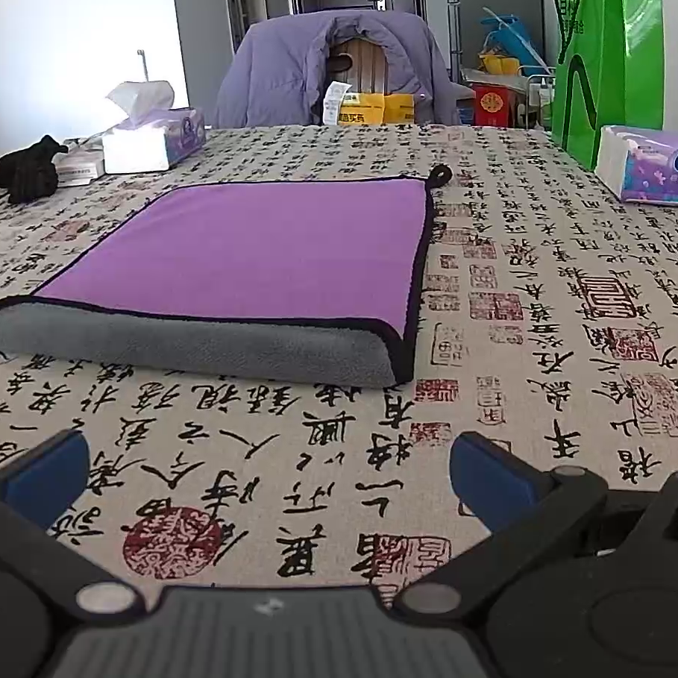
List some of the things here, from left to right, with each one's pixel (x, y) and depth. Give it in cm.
1. purple tissue pack: [159, 140], 68.3 cm
2. purple jacket: [277, 75], 120.0 cm

